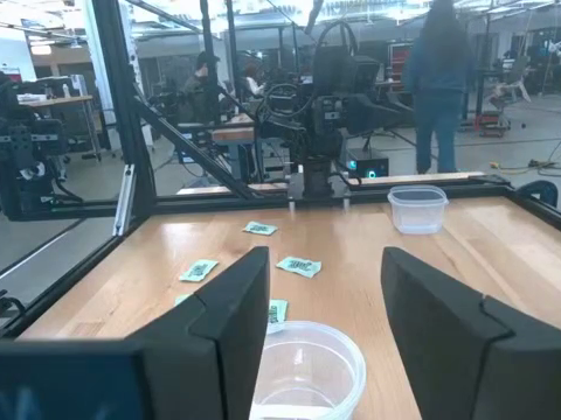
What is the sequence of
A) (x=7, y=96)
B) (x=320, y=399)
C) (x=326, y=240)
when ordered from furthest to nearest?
(x=7, y=96) → (x=326, y=240) → (x=320, y=399)

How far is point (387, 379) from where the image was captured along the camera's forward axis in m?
0.317

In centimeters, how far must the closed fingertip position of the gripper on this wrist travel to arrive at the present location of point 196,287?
41.1

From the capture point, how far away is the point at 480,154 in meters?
3.836

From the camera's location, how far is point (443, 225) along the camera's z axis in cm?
62.3

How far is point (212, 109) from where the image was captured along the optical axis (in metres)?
2.205

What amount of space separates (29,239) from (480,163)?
387.1 centimetres

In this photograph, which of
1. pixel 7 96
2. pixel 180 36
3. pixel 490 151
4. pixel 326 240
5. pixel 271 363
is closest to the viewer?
pixel 271 363

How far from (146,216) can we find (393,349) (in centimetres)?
58.6

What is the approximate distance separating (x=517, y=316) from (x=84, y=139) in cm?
468.3

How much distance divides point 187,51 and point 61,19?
177.2 centimetres

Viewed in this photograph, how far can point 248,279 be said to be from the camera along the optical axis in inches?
3.25

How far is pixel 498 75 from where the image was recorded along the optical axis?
4093 mm

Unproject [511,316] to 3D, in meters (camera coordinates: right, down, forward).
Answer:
(0.041, 0.019, 0.065)

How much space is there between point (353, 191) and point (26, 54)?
481.1 centimetres

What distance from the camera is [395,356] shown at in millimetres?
343

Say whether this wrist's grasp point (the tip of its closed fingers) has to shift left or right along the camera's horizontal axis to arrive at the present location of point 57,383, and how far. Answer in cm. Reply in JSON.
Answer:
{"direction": "left", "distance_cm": 3.4}

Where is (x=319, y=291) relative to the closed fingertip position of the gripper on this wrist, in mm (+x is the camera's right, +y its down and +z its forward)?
(34, 81, 351)

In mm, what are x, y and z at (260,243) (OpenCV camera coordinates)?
(-33, 54, 611)

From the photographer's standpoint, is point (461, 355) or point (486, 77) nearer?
point (461, 355)

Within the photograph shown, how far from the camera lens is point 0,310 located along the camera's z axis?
43.3 cm

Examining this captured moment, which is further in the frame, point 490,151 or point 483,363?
point 490,151

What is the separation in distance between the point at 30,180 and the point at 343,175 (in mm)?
616

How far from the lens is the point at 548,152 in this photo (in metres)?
3.947

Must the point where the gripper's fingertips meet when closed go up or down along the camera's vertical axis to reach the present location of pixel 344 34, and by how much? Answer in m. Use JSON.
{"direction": "up", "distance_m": 0.311}

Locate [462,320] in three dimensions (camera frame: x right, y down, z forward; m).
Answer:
(0.032, 0.020, 0.066)

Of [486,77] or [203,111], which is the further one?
[486,77]
